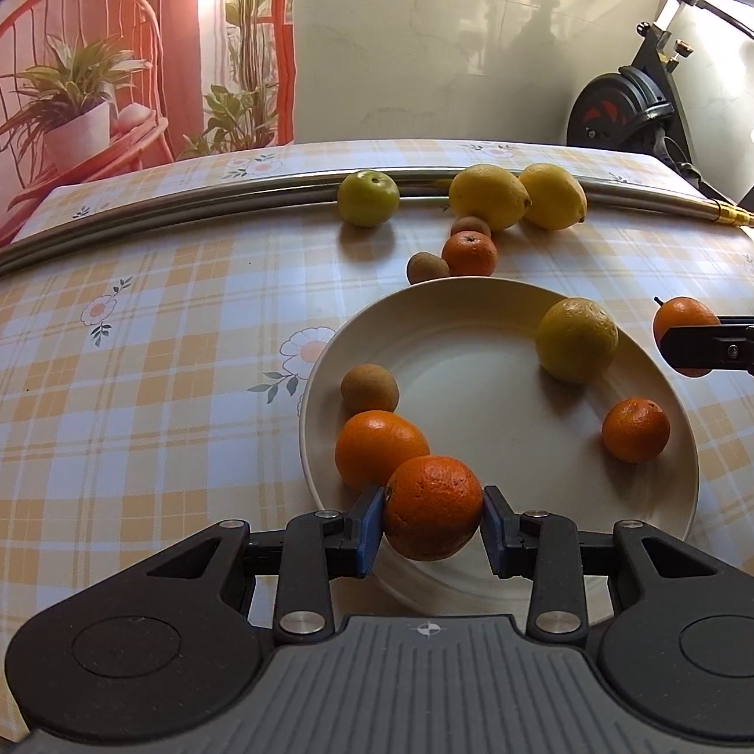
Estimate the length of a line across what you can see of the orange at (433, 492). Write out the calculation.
Real span ≈ 3.4 cm
Opposite edges: (428, 560), (437, 456)
Apparent span = sqrt((437 - 428)^2 + (560 - 456)^2) = 104 px
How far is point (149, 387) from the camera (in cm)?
21.3
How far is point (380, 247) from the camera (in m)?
0.309
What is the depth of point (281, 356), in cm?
23.8
